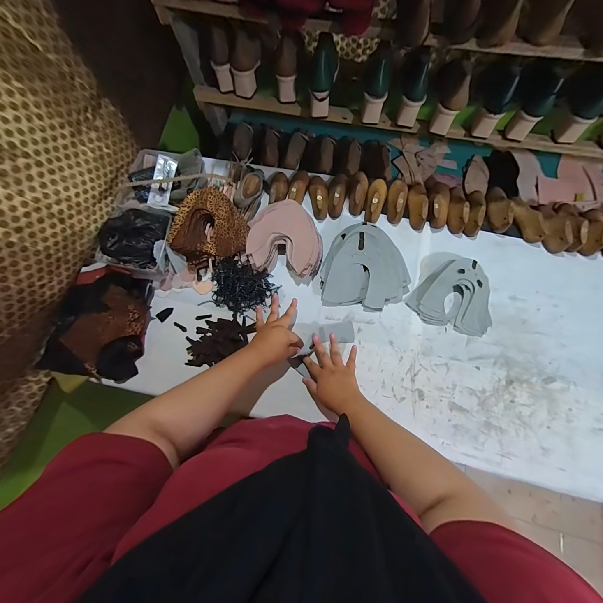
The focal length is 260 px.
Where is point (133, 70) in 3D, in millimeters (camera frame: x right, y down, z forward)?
(-467, -643, 737)

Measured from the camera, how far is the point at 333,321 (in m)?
0.661

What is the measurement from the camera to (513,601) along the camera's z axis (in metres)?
0.198

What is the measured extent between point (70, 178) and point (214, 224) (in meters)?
0.337

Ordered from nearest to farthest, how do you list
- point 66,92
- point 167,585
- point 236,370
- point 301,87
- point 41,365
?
point 167,585 → point 236,370 → point 66,92 → point 41,365 → point 301,87

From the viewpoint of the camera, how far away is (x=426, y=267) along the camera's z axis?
2.283 ft

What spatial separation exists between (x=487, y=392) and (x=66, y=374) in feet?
3.245

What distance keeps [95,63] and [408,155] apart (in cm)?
94.1

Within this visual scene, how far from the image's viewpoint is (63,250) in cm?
64.7

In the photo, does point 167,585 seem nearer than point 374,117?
Yes

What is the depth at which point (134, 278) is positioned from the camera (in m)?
0.669

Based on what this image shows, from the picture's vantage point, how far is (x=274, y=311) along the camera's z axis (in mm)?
610

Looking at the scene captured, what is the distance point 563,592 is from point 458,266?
1.859ft

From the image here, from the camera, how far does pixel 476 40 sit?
20.14 inches

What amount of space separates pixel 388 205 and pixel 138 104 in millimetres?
792

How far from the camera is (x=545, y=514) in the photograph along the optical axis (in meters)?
1.177

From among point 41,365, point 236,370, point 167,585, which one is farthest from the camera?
point 41,365

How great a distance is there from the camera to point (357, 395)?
51.9 centimetres

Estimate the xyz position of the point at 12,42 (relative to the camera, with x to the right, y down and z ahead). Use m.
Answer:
(-0.527, -0.473, 0.483)

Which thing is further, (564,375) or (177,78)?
(177,78)

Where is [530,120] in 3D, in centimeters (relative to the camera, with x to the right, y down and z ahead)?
(54.5, -43.1, 63.0)

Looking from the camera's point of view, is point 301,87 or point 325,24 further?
point 301,87

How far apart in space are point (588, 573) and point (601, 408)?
1176mm
